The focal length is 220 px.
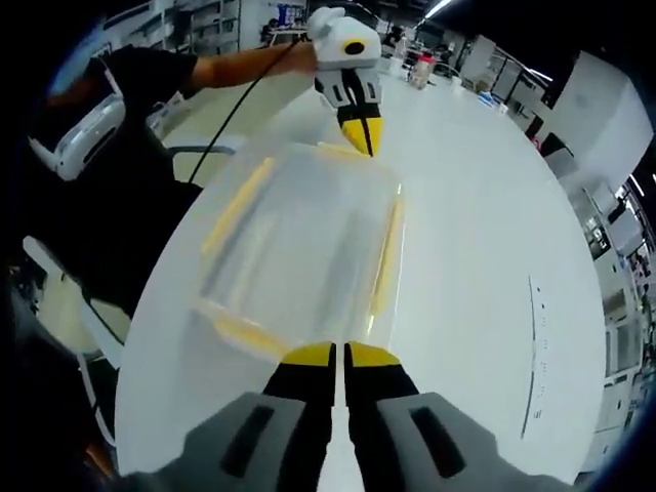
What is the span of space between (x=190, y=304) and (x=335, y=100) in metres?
0.292

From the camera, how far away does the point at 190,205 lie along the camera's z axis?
0.367 metres

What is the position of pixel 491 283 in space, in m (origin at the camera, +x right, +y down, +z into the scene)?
(0.225, 0.049, 0.263)

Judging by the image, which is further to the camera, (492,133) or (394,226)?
(492,133)

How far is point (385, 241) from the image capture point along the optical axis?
10.58 inches

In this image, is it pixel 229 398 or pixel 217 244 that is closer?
pixel 229 398

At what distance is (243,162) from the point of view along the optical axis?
12.15 inches

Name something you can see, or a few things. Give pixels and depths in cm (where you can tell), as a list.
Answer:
- white chair (94,326)
- box (296,240): 25.2 cm

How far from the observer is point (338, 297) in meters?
0.224

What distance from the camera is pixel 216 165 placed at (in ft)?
4.404

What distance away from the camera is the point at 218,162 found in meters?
1.359

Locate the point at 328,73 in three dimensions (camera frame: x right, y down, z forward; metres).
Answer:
(-0.015, -0.226, 0.206)

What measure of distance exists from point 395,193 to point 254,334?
0.272 meters

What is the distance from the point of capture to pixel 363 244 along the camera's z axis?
0.859 ft

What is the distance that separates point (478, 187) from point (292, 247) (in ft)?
1.288

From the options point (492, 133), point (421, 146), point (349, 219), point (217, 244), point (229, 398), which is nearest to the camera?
point (229, 398)

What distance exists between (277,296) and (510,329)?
1.064 feet

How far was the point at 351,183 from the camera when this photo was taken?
0.312 metres
